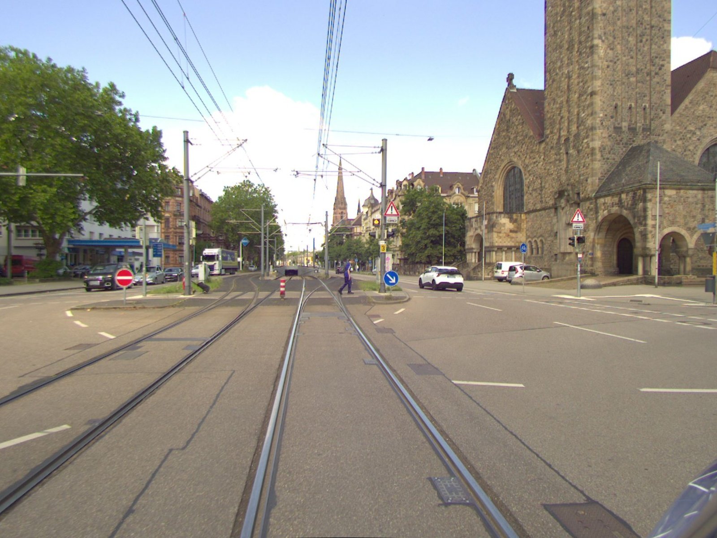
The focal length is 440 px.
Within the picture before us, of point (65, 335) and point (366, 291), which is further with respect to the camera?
point (366, 291)

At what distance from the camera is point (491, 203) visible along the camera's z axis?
54.7m

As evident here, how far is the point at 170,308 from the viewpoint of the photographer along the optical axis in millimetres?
14702

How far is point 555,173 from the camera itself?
41.6m

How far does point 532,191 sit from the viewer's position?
1792 inches

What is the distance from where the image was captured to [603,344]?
340 inches

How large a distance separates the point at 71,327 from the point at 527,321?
11.3m

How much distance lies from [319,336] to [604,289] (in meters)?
23.9

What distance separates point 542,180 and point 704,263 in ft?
49.8

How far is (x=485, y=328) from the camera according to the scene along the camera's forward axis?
10.4 meters

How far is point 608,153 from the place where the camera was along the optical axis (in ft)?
120

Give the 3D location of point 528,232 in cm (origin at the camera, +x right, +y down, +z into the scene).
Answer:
(1752, -369, 4640)

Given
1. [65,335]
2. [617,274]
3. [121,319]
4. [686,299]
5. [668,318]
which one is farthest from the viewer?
[617,274]

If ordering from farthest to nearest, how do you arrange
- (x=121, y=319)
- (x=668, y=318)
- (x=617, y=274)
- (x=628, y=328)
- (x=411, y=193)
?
(x=411, y=193)
(x=617, y=274)
(x=668, y=318)
(x=121, y=319)
(x=628, y=328)

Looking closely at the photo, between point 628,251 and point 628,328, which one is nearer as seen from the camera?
point 628,328

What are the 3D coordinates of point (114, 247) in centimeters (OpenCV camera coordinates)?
(-4338, -362, 7780)

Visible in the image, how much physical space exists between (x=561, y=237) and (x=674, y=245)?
8.46 meters

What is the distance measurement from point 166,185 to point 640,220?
42.3m

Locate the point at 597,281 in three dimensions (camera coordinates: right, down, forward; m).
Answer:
(15.40, 0.80, 29.22)

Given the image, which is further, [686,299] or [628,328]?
[686,299]

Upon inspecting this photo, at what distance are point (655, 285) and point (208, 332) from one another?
29.4m

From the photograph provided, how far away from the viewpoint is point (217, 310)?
1418 cm

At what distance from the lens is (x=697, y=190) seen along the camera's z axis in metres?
31.6
